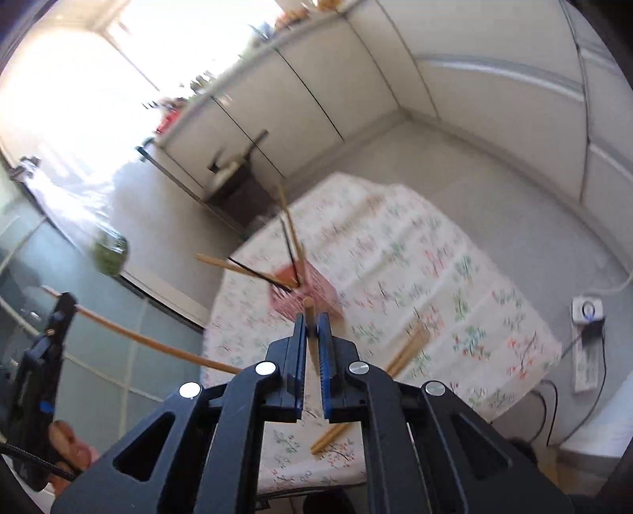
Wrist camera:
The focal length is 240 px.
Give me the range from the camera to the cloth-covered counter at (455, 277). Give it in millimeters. About 308 millimeters
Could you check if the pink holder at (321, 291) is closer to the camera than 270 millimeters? No
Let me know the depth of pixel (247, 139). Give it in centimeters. About 114.1 centimeters
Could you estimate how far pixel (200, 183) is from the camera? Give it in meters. About 1.239 meters
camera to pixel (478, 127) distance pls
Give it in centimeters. About 62.2 centimeters
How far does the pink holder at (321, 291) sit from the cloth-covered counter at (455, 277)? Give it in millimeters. About 201 millimeters
